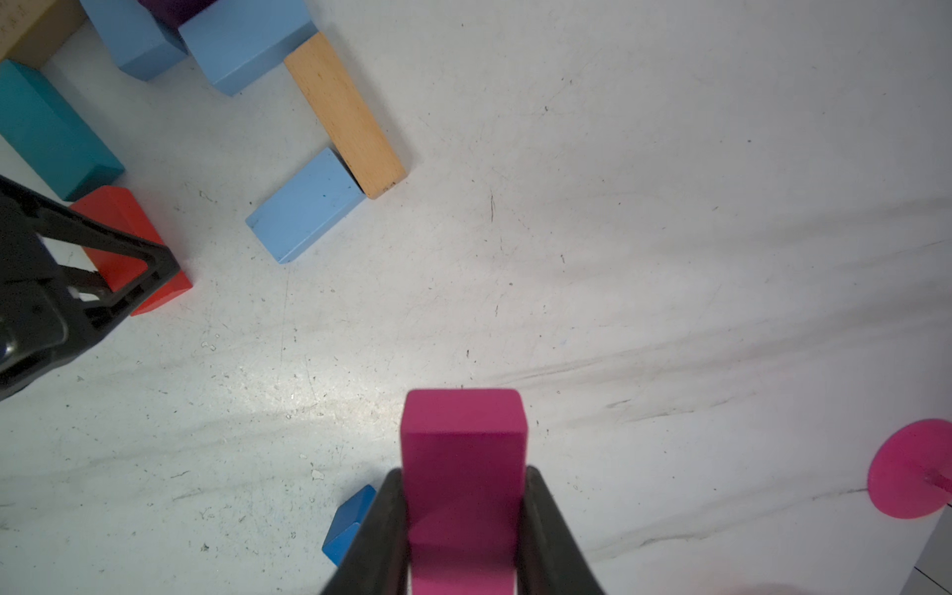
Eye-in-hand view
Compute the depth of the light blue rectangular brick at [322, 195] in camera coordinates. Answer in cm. The depth is 18 cm.
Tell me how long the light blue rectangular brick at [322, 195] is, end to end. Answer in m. My estimate is 0.06 m.
